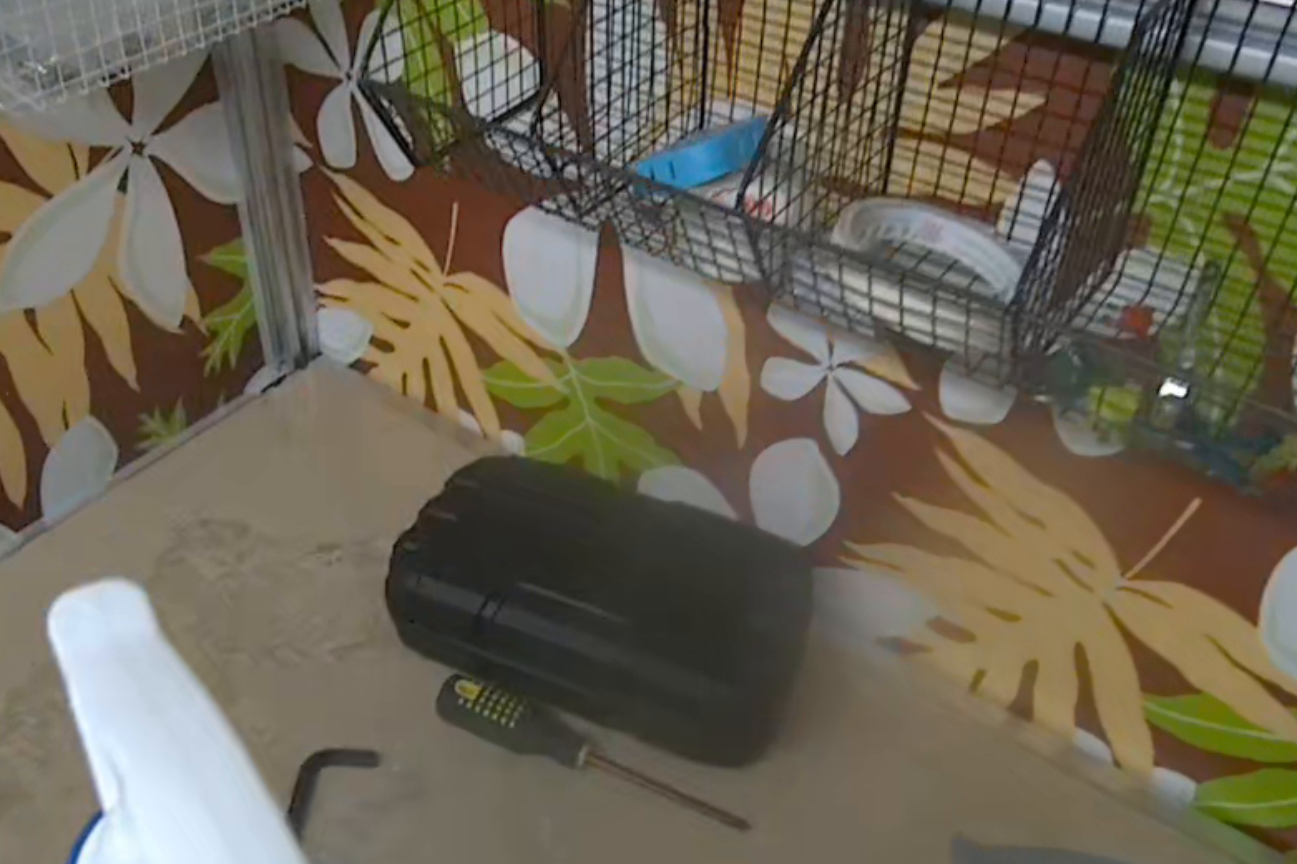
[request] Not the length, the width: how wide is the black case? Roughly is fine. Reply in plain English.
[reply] Looks like 14 cm.
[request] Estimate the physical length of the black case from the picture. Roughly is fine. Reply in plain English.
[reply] Maybe 25 cm.
